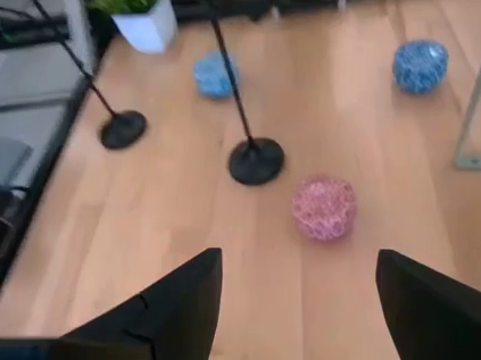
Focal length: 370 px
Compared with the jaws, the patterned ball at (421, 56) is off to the right.
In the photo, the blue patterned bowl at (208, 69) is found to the left of the gripper.
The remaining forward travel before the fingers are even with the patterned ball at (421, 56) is 37 centimetres.
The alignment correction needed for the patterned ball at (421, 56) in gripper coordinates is 17 centimetres to the right and 6 centimetres up.
